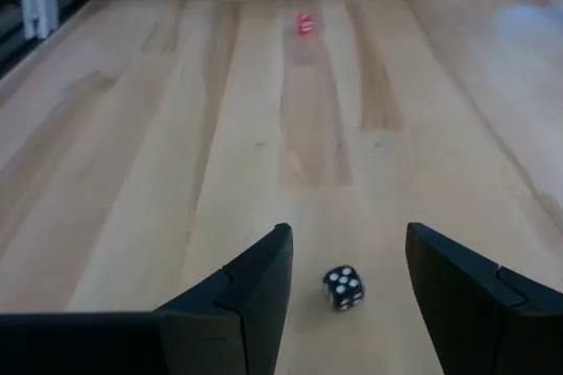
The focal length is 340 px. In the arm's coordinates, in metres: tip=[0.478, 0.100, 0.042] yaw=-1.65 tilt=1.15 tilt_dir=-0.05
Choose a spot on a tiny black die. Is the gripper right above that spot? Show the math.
Tiny black die: at (343, 289)
Spot straight below the gripper: (356, 306)
Error right in the picture ~ -0.005 m
Error up in the picture ~ 0.005 m
Picture right, in the arm's axes = (cos(yaw), sin(yaw)) = (cos(-1.65), sin(-1.65)) = (-0.079, -0.997)
Picture up, in the arm's axes = (-sin(yaw), cos(yaw)) = (0.997, -0.079)
Move = error right * picture right + error up * picture up = -0.005 * (-0.079, -0.997) + 0.005 * (0.997, -0.079) = (0.005, 0.005) m
New position = tip + move = (0.478, 0.100) + (0.005, 0.005) = (0.483, 0.105) m
Length of the move = sqrt(0.005**2 + 0.005**2) = 0.007 m
Lined up (within 0.02 m)? 0.007 < 0.02, so yes
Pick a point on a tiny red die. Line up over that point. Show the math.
Tiny red die: at (304, 22)
Spot straight below the gripper: (356, 306)
Error right in the picture ~ -0.033 m
Error up in the picture ~ 0.286 m
Picture right, in the arm's axes = (cos(yaw), sin(yaw)) = (cos(-1.65), sin(-1.65)) = (-0.079, -0.997)
Picture up, in the arm's axes = (-sin(yaw), cos(yaw)) = (0.997, -0.079)
Move = error right * picture right + error up * picture up = -0.033 * (-0.079, -0.997) + 0.286 * (0.997, -0.079) = (0.288, 0.010) m
New position = tip + move = (0.478, 0.100) + (0.288, 0.010) = (0.766, 0.110) m
Length of the move = sqrt(0.288**2 + 0.010**2) = 0.288 m
Lined up already (within 0.02 m)? 0.288 >= 0.02, so no
